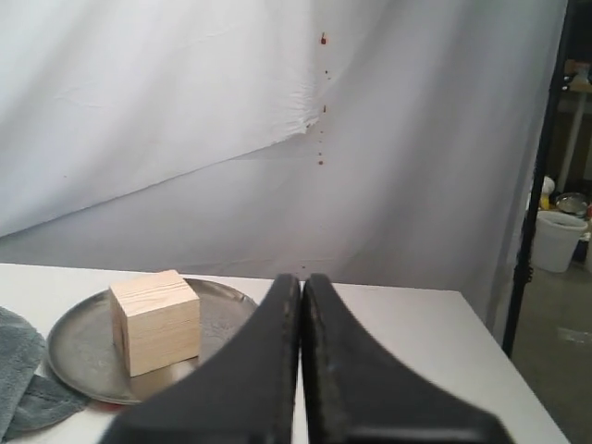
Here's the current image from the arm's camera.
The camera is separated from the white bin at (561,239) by 274.1 cm.
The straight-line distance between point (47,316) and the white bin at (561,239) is 286.8 cm.
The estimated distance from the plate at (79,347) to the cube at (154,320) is 11.8 cm.
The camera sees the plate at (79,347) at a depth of 54.9 cm.
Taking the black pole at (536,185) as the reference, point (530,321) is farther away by 122.5 cm.
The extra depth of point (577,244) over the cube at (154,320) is 242.9 cm.
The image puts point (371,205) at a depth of 103.1 cm.
